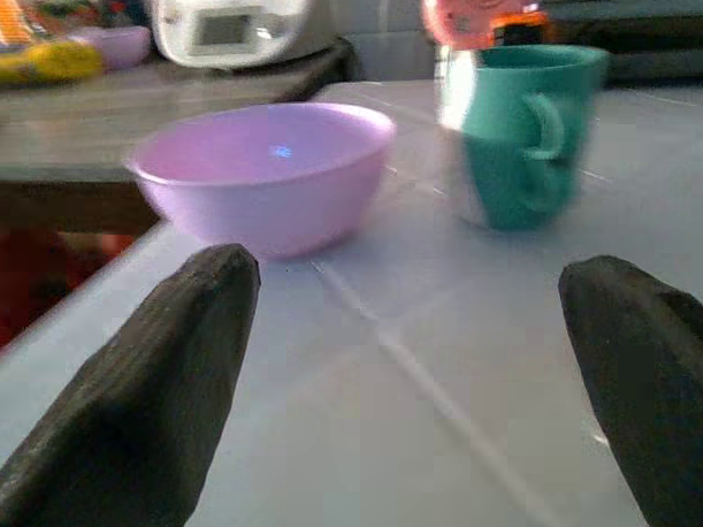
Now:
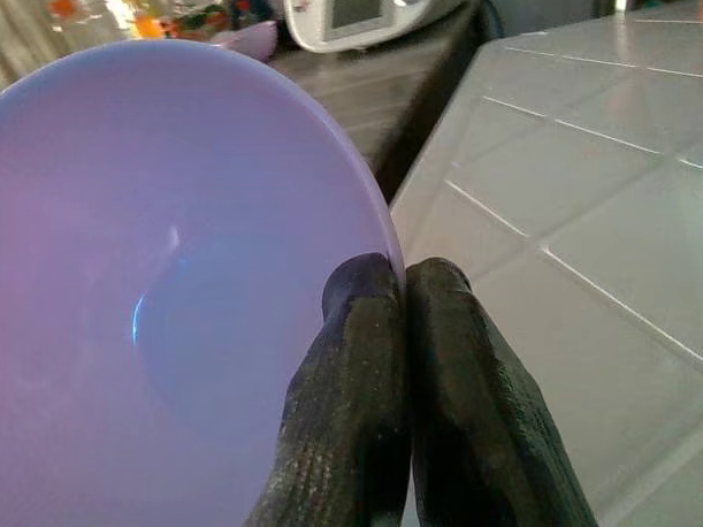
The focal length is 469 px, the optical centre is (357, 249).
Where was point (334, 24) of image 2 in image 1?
[200, 42]
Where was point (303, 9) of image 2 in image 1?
[172, 21]
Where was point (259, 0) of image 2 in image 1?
[136, 6]
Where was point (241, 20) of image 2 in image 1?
[113, 19]
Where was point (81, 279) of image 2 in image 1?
out of view
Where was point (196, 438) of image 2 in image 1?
out of view
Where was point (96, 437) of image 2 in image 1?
out of view
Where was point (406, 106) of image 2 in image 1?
hidden
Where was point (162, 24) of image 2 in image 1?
[21, 6]
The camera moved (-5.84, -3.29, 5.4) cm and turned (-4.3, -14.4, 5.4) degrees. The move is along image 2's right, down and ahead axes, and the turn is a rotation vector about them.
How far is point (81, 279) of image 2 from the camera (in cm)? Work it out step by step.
Same point in image 1: out of view, so can't triangulate
Depth ≈ 14.8 cm
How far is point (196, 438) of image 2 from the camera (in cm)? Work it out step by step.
Same point in image 1: out of view, so can't triangulate
Depth ≈ 14.1 cm
